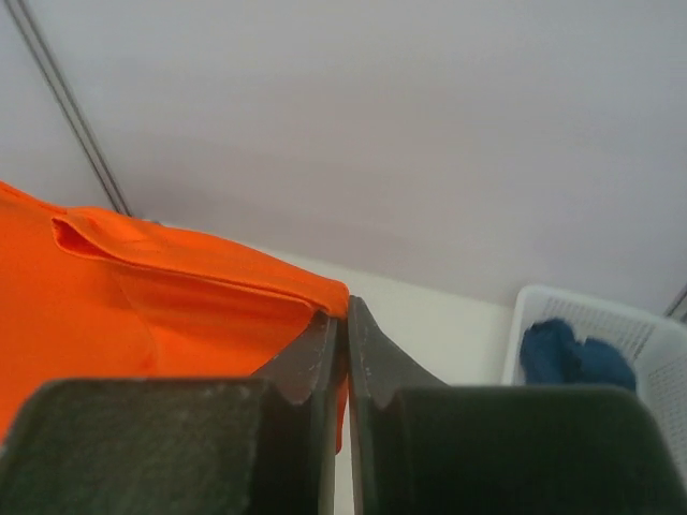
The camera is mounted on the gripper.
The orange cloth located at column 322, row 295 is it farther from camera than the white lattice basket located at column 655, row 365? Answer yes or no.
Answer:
no
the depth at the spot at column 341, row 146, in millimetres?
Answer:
Roughly 718mm from the viewpoint.
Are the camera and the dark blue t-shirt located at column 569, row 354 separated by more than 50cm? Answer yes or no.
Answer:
yes
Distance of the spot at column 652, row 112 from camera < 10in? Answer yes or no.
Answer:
no
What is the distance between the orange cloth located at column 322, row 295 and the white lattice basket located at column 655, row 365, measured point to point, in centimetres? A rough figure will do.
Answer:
That's roughly 77cm.
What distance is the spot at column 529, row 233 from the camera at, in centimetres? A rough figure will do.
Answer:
69cm, roughly.
